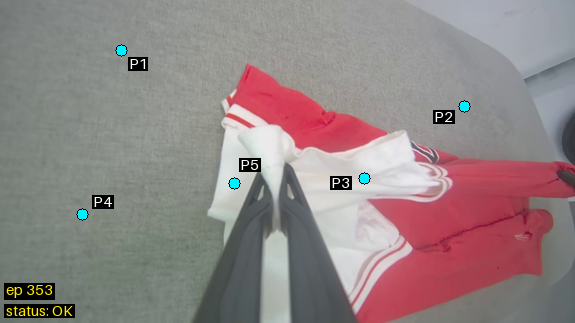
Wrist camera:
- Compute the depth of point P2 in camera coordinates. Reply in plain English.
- About 303 mm from the camera.
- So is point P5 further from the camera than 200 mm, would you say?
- nope
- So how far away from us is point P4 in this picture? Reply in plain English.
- Approximately 123 mm.
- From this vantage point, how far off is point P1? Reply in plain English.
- 157 mm or so.
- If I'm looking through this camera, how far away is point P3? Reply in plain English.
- The depth is 167 mm.
